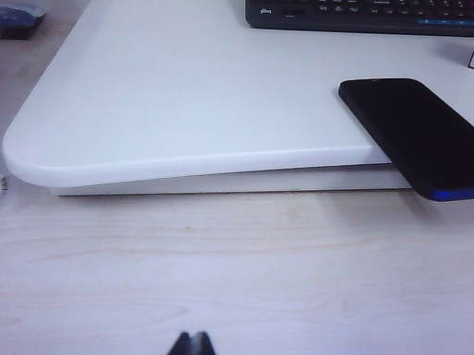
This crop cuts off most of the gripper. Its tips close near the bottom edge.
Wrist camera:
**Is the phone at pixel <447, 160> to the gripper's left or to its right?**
right

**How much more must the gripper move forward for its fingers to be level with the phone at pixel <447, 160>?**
20.1 centimeters

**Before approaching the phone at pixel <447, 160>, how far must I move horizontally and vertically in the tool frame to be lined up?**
right: 15.5 centimeters and down: 5.3 centimeters

